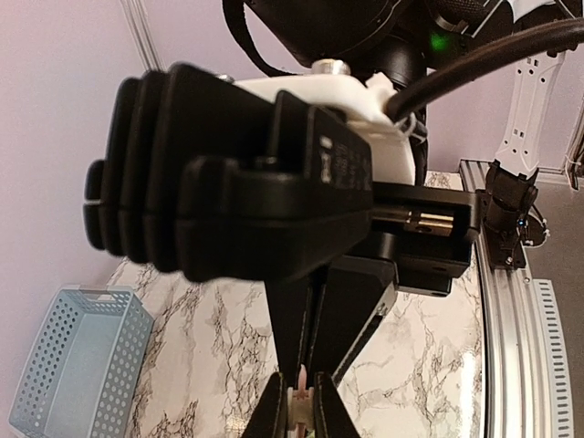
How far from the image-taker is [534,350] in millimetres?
324

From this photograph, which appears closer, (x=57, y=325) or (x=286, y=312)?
(x=286, y=312)

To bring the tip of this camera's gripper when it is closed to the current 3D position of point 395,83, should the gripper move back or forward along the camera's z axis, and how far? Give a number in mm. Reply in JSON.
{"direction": "forward", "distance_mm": 33}

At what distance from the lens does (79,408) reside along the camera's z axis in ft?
1.202

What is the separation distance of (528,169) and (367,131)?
432 millimetres

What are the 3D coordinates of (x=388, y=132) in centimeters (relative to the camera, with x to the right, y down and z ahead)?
(2.1, -2.2, 6.8)

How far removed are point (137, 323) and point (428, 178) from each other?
2.077ft

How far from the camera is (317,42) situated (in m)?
0.110

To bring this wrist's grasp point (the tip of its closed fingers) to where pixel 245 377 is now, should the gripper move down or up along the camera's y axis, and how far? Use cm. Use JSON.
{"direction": "down", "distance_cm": 16.1}

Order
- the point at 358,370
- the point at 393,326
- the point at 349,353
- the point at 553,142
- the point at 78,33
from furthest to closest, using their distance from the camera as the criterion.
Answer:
the point at 553,142, the point at 78,33, the point at 393,326, the point at 358,370, the point at 349,353

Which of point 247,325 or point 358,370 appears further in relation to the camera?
point 247,325

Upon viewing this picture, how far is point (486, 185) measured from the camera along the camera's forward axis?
436 mm

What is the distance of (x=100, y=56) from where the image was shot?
0.507 metres

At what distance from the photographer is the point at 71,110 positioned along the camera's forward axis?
1.540ft

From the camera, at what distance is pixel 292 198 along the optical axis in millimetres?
37

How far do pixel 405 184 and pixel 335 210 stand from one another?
60 mm

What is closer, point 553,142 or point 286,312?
point 286,312

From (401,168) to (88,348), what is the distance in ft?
1.993

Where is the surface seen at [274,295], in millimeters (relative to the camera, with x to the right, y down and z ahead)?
(-8, 25, 108)

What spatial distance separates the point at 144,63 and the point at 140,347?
0.648m

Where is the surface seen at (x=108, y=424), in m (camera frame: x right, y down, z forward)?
(-0.264, 0.278, 0.310)

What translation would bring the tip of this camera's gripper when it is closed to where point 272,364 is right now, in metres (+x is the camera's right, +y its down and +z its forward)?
(-0.037, 0.143, 0.310)

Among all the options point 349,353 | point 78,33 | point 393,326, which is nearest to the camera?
point 349,353

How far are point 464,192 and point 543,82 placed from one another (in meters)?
0.354

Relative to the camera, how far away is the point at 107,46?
0.517 m

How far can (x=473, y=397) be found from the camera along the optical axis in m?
0.309

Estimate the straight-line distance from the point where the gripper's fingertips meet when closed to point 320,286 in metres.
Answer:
0.035
